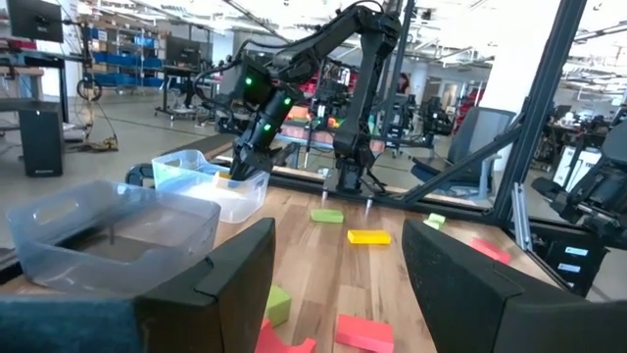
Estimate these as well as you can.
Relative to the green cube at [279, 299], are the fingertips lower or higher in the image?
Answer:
higher
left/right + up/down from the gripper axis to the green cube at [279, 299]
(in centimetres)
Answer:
left by 5.0 cm / down by 18.6 cm
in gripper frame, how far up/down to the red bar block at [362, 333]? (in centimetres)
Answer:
down by 21.1 cm
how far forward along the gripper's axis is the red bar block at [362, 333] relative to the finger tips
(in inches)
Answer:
6.4 in
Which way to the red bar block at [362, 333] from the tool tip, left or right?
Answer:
right
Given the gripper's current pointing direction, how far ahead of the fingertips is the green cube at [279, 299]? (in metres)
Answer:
0.184 m
